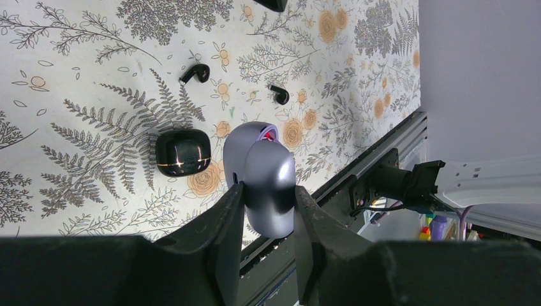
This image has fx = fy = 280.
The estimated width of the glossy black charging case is five centimetres.
